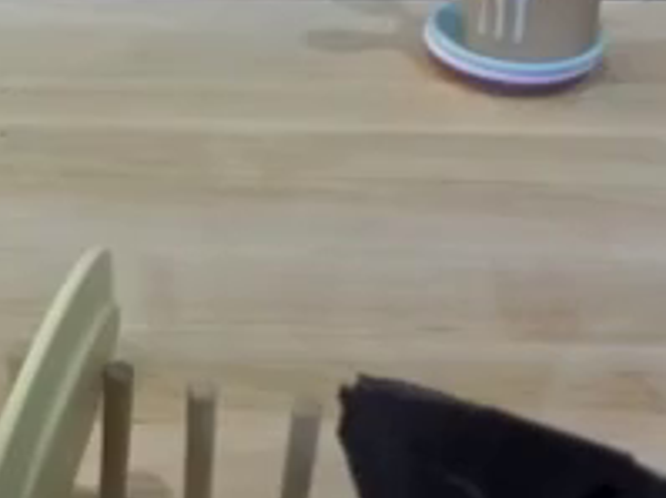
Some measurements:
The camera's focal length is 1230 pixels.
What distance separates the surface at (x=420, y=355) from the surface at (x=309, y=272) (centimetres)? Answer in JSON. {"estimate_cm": 5.7}
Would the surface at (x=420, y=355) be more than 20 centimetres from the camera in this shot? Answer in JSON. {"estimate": true}
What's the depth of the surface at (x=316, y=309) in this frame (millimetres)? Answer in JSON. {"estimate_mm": 450}
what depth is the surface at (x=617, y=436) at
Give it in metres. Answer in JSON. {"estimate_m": 0.418}
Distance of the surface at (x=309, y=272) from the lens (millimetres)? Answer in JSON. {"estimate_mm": 468}
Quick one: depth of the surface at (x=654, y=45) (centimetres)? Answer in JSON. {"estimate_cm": 64.3}
